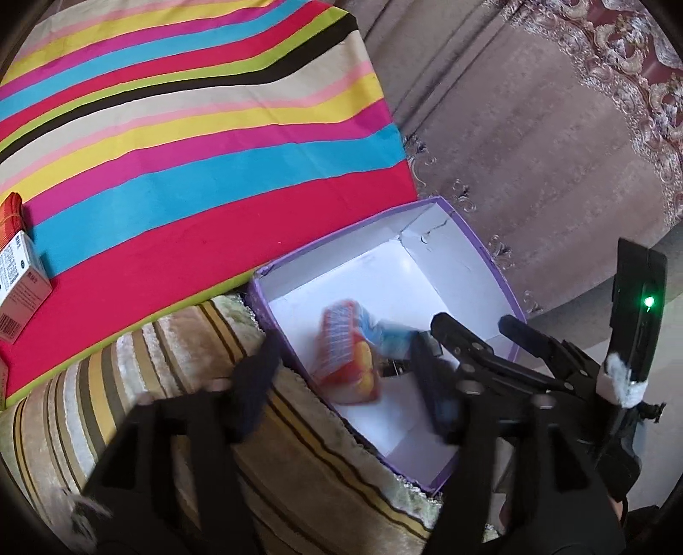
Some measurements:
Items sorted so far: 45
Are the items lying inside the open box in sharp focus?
No, they're blurred.

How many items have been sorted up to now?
45 items

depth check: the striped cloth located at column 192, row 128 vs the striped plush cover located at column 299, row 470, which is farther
striped cloth

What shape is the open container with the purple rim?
It is a shallow, rectangular box with an open top.

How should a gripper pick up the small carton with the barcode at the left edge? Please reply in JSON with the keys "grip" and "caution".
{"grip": "close gently on two opposite flat sides", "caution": "avoid squeezing hard, as a thin carton could crush"}

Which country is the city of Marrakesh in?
Marrakesh is in Morocco.

